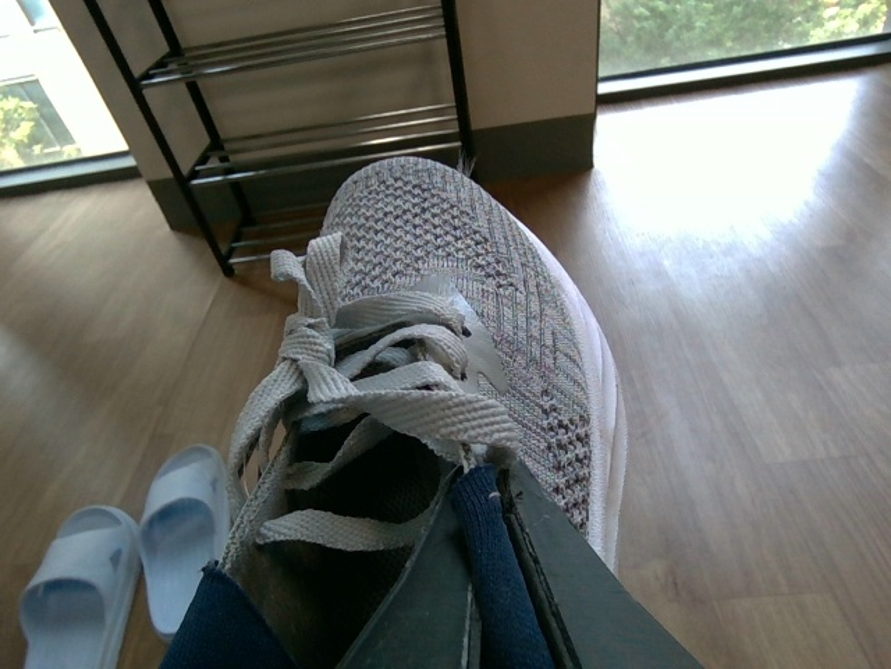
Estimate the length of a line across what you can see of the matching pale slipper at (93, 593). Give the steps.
Real size: about 10.7 cm
Edge pixels: (32, 578), (132, 603)
Size in pixels = sqrt((132 - 32)^2 + (603 - 578)^2) = 103 px
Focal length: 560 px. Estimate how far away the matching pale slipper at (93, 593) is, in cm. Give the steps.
Depth = focal length * real size / size in pixels = 560 * 10.7 / 103 = 58.2 cm
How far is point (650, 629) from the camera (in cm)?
6.0
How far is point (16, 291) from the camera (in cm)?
109.5
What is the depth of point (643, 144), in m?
1.18
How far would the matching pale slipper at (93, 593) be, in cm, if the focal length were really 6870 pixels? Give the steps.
Depth = focal length * real size / size in pixels = 6870 * 10.7 / 103 = 713.7 cm
